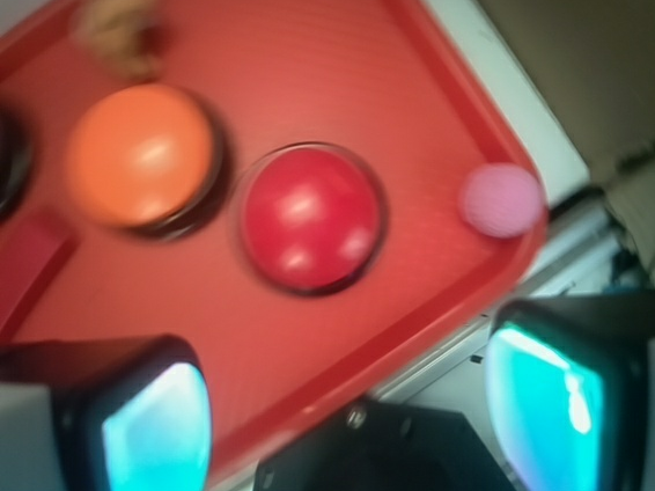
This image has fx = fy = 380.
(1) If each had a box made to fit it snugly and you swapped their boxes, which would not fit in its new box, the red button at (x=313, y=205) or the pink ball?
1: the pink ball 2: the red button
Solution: 2
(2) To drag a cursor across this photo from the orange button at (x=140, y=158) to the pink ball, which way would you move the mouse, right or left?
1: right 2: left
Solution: 1
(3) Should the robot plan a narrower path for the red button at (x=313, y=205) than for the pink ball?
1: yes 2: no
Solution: 2
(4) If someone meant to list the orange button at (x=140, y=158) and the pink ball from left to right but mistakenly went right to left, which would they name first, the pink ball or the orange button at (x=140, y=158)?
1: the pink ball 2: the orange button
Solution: 1
